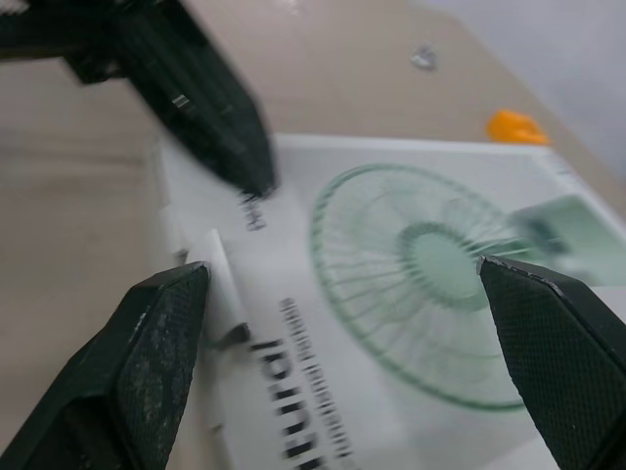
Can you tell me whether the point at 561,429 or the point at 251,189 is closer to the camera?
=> The point at 561,429
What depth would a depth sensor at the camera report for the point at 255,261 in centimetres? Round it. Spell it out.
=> Twelve centimetres
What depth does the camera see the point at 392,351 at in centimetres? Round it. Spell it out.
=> Twelve centimetres
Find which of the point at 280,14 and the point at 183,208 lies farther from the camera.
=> The point at 280,14
